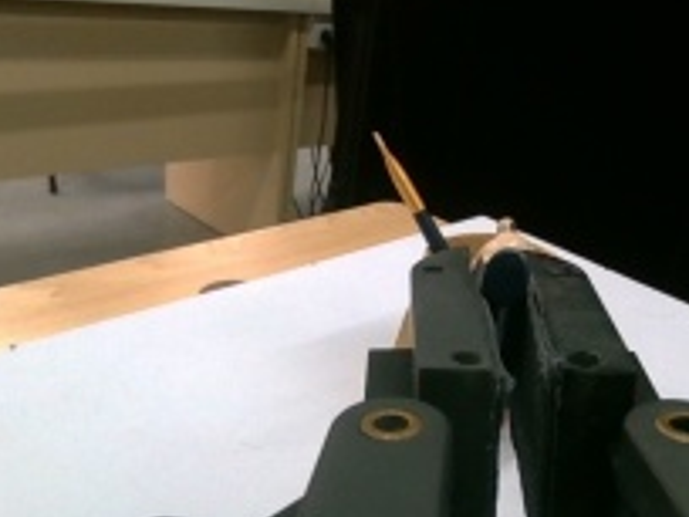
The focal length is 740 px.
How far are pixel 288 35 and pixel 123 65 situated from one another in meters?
0.440

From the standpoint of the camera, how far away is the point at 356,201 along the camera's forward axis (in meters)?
1.603

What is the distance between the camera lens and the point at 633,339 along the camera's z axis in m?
0.456

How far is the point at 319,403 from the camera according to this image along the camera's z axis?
1.188 feet

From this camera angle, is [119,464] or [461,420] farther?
[119,464]

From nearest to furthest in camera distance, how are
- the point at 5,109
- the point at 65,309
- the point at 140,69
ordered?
the point at 65,309, the point at 5,109, the point at 140,69

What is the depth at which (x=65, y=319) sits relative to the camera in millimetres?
453

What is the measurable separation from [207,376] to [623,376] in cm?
31.7

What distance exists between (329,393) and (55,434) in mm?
126

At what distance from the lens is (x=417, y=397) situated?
0.083 meters

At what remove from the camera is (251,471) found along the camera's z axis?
313mm

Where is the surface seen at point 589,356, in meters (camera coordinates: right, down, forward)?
(0.029, 0.011, 0.082)

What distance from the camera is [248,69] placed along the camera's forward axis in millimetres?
1866

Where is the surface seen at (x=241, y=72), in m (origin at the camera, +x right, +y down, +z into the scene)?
(-0.243, -0.449, 1.854)

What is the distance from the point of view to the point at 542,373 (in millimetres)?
85

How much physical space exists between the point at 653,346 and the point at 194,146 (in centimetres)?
154.4

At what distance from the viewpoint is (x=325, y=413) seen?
1.164 ft

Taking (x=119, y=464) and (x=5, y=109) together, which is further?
(x=5, y=109)

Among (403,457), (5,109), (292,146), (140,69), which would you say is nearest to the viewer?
(403,457)

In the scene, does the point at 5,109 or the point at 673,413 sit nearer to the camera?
the point at 673,413

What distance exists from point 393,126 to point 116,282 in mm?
1037

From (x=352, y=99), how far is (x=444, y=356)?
4.891ft

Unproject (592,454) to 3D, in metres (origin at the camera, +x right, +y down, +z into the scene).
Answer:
(0.029, 0.023, 0.081)
